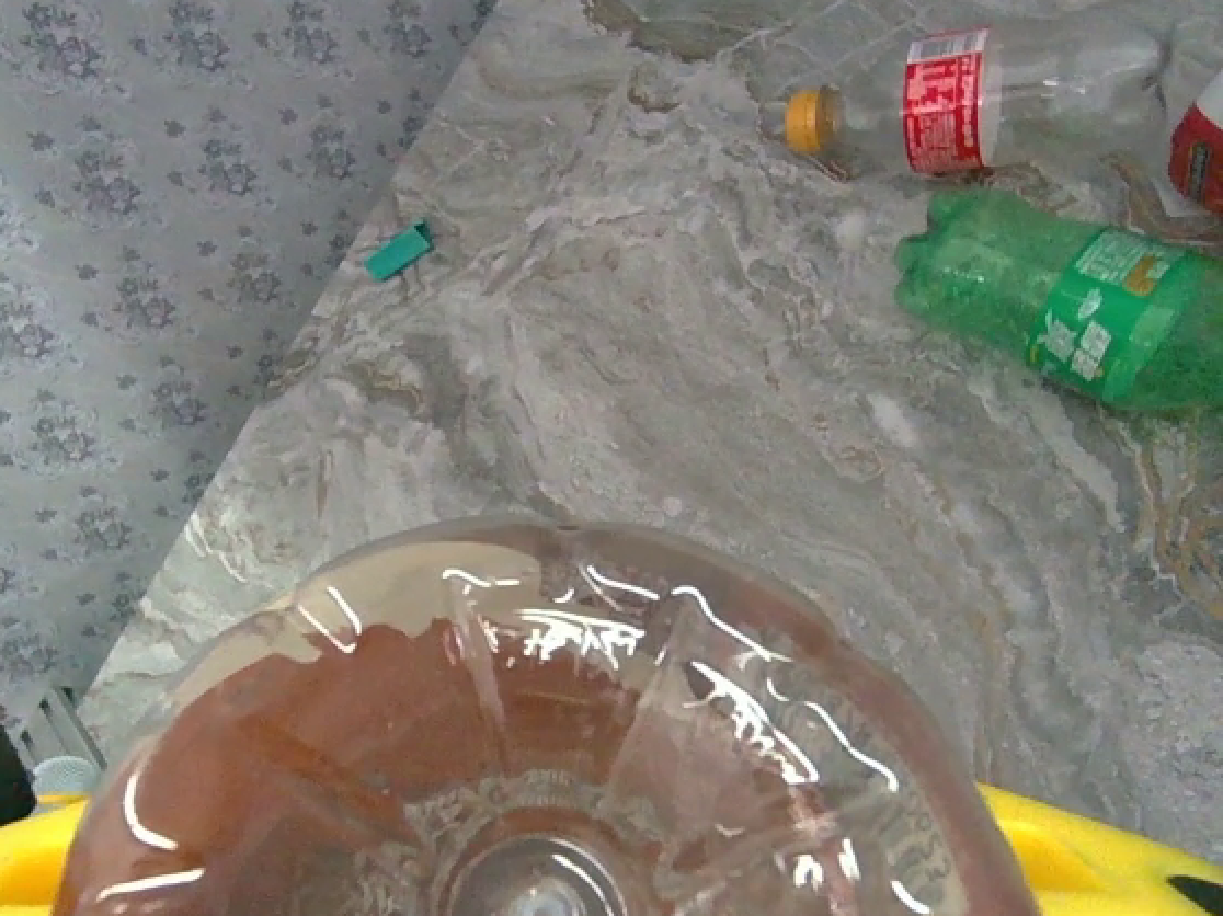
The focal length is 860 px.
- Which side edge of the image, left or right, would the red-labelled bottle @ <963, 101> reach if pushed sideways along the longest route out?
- Left
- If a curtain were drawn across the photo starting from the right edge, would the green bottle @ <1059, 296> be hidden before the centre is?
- Yes
